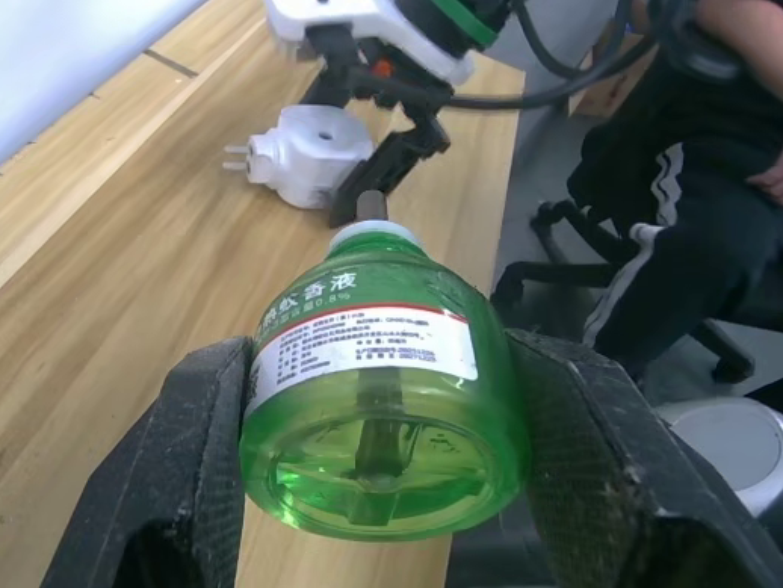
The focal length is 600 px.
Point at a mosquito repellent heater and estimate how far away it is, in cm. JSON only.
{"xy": [318, 154], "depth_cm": 34.1}
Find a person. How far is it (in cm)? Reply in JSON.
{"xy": [717, 130], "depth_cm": 95.2}
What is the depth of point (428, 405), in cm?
7.4
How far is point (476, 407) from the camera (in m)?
0.075
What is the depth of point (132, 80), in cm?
42.1
